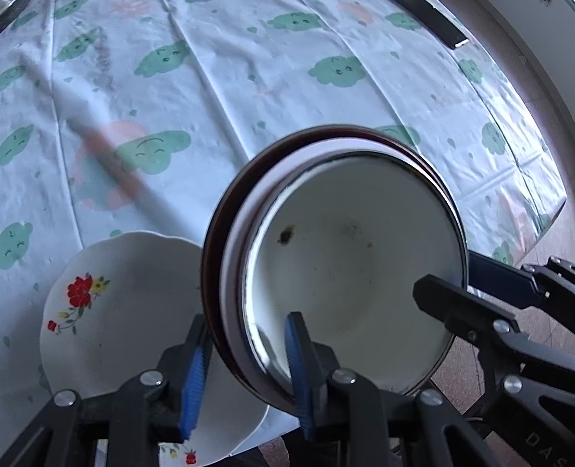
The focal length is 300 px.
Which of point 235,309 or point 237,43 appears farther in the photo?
point 237,43

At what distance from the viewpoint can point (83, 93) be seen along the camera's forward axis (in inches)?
9.25

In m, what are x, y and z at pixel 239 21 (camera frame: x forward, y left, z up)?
(0.282, 0.047, 0.254)

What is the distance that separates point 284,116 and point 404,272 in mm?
185

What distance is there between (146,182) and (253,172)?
0.162 metres

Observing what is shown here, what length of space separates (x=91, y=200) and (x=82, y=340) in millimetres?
124

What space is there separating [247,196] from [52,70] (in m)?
0.361

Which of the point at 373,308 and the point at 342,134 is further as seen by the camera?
the point at 373,308

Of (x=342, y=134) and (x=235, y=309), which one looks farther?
(x=342, y=134)

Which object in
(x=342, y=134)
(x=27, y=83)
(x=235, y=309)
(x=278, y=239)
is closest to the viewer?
(x=235, y=309)

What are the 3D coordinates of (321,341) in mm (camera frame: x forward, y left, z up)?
(143, -18, -55)

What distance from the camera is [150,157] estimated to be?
0.757ft

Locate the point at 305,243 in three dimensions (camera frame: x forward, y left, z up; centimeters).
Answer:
(14.7, -0.9, -0.5)

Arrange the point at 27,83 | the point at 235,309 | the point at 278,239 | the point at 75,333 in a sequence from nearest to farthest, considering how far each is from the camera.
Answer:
the point at 235,309 → the point at 278,239 → the point at 75,333 → the point at 27,83

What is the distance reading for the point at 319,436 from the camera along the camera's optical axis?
65 millimetres

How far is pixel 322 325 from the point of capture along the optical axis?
146mm

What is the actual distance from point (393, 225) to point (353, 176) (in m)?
0.035

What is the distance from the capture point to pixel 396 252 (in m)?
0.146

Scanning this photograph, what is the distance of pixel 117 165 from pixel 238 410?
227 mm

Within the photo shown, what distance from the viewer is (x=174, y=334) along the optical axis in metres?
0.205

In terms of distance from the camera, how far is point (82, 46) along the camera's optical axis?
0.816 ft

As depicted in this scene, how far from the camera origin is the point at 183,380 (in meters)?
0.073

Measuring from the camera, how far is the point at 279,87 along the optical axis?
0.268 m
